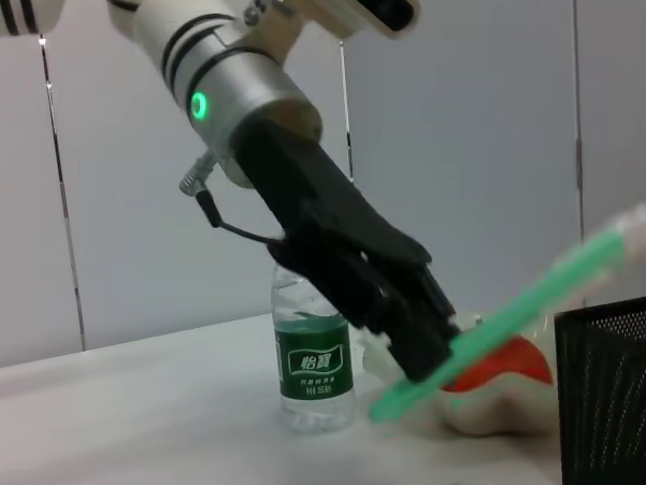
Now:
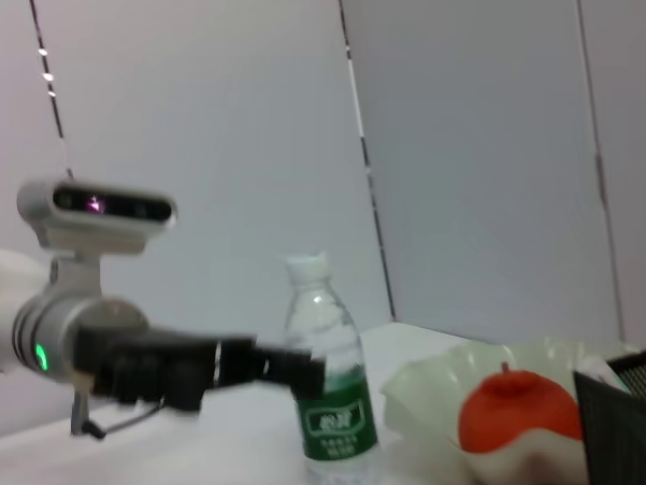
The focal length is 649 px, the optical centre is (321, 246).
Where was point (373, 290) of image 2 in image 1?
hidden
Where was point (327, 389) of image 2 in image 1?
[310, 332]
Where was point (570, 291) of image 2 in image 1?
[539, 265]
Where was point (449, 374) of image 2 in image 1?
hidden
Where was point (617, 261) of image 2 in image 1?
[587, 237]
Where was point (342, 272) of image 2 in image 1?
hidden
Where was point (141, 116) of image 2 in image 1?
[128, 64]
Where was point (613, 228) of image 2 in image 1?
[586, 205]
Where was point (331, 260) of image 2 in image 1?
hidden
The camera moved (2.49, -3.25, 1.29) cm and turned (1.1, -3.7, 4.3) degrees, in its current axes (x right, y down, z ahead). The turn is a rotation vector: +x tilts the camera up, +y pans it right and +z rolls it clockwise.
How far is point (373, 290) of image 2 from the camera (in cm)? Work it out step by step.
Same point in image 1: hidden, so can't triangulate
Depth ≈ 99.1 cm
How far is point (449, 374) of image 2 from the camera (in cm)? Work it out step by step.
Same point in image 1: hidden, so can't triangulate
Depth ≈ 59.3 cm
